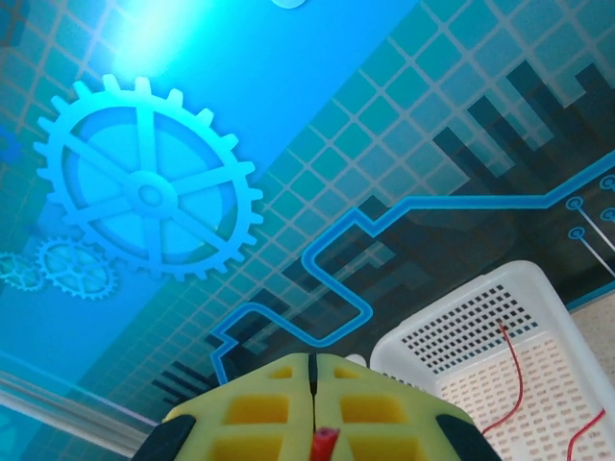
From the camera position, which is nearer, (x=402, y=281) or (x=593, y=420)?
(x=593, y=420)

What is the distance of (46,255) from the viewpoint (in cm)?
55.5

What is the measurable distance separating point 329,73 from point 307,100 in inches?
1.33

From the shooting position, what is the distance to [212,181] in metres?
0.451

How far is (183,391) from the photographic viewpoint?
0.728 m

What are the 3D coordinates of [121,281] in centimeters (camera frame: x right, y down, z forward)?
(-28.5, 7.2, 56.9)

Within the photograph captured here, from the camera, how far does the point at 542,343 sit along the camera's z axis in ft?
1.544

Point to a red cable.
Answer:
(324, 445)

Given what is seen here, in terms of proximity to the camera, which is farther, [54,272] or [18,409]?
[18,409]

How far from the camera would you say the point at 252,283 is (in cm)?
54.2

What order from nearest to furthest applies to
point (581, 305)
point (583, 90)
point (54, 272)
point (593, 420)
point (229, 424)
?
point (229, 424), point (583, 90), point (593, 420), point (581, 305), point (54, 272)

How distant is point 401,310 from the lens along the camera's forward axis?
1.769ft

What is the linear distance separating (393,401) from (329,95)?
1.154ft

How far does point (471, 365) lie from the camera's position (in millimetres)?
527

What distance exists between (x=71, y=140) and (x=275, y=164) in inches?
9.59

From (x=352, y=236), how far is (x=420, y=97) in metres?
0.183

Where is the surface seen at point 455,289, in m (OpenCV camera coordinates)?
(0.197, 0.074, 0.504)

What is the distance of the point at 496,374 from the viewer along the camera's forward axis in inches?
19.45
